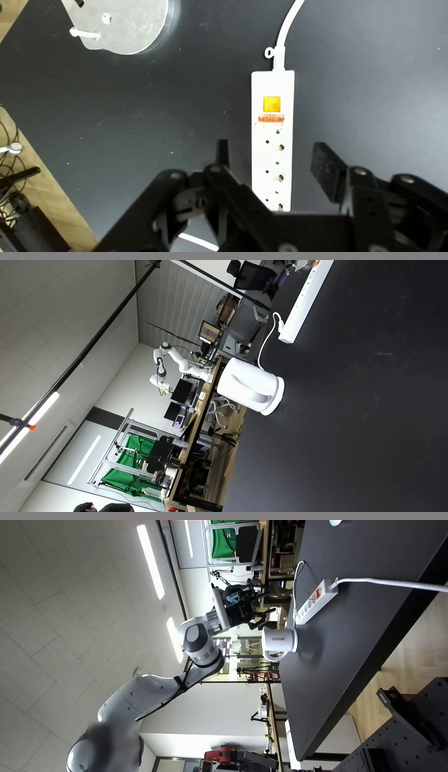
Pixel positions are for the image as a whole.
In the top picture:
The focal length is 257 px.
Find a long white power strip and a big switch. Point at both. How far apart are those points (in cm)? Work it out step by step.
Long white power strip: pixel (272, 82), depth ≈ 33.6 cm
Big switch: pixel (272, 104), depth ≈ 34.1 cm
Offset in the image plane ≈ 2.7 cm
Depth offset = 34.1 - 33.6 = 0.5 cm
Straight-line distance = √(offset in the image plane² + depth offset²) = √(2.7² + 0.5²) = 2.7 cm
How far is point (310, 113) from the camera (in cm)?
33.7
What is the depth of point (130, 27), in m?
0.365
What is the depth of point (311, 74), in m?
0.326
